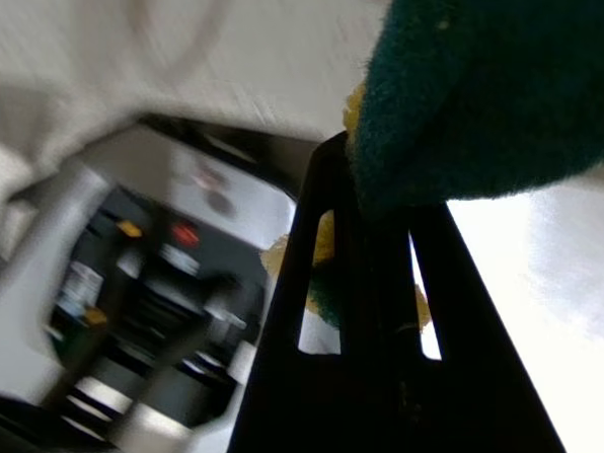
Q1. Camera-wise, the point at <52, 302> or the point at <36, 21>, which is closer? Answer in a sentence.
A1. Of the two, the point at <52, 302> and the point at <36, 21>, the one nearest the camera is the point at <36, 21>.

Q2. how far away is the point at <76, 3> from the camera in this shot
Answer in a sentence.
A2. Seen from the camera, the point at <76, 3> lies at a depth of 22.5 cm.

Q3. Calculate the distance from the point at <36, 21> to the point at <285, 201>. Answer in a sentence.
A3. The point at <36, 21> and the point at <285, 201> sit about 65.5 cm from each other.

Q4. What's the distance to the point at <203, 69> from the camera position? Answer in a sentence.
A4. The camera sees the point at <203, 69> at a depth of 22.3 cm.

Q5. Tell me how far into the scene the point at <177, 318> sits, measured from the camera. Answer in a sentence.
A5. From the lens, the point at <177, 318> is about 97.4 cm away.

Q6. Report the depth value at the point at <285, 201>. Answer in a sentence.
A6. In camera coordinates, the point at <285, 201> has a depth of 88.0 cm.

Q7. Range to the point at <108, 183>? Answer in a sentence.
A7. The picture puts the point at <108, 183> at a depth of 93.1 cm.

